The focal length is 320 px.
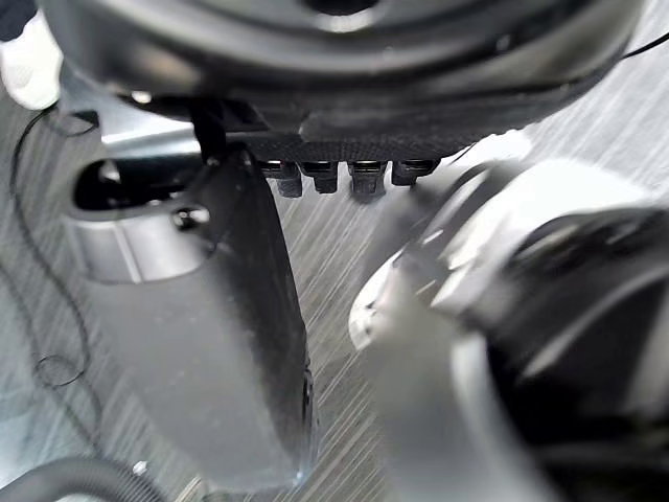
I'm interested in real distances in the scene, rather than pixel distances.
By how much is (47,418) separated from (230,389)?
1.142 meters

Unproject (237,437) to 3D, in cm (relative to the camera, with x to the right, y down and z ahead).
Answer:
(-2.2, 3.8, 6.7)

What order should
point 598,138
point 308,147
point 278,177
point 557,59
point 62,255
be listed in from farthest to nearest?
point 62,255 → point 598,138 → point 278,177 → point 308,147 → point 557,59

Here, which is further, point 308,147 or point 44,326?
point 44,326

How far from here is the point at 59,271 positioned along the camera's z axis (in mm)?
716

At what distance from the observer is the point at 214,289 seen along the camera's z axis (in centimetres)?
5.3

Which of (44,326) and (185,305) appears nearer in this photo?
(185,305)

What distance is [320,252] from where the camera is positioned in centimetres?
59.9

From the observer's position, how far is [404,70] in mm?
45

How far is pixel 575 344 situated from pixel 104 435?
1058 millimetres

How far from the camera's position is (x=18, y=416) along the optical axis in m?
0.829

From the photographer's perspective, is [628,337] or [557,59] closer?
[557,59]

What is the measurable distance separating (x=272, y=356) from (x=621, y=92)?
2.261 feet

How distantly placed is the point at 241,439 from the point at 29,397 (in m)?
1.139

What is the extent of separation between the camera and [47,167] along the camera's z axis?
662 mm

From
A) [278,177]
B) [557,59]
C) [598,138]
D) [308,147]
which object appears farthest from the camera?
[598,138]

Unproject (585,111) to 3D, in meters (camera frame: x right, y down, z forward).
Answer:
(0.396, -0.234, 0.510)

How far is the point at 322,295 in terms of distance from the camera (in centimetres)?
61.6

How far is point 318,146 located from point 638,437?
0.486 ft

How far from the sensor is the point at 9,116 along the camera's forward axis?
64.6cm

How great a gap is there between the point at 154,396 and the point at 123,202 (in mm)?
37

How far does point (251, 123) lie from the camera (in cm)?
6.2

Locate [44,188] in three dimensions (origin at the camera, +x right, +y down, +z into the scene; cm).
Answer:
(-64.2, -14.5, 67.4)
